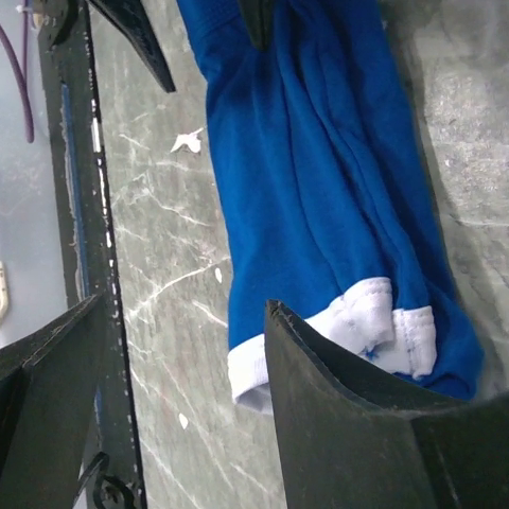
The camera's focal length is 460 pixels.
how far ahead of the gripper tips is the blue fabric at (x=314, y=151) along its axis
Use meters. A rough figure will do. 0.06 m
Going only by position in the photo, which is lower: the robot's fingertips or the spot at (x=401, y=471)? the spot at (x=401, y=471)
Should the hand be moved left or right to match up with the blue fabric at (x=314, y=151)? right
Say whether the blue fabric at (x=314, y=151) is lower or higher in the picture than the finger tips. higher
